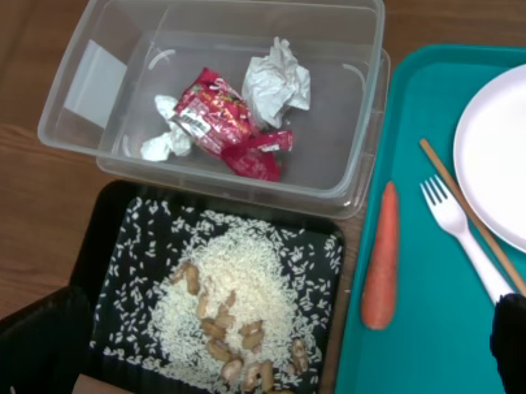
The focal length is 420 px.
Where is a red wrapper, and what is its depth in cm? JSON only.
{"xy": [212, 116], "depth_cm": 42.3}
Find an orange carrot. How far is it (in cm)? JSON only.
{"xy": [383, 269], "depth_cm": 36.8}
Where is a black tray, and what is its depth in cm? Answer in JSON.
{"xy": [126, 375], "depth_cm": 41.8}
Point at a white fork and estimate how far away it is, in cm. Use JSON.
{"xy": [446, 211], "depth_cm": 38.2}
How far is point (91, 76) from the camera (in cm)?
45.0
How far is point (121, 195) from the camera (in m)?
0.463
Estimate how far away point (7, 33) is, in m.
0.602
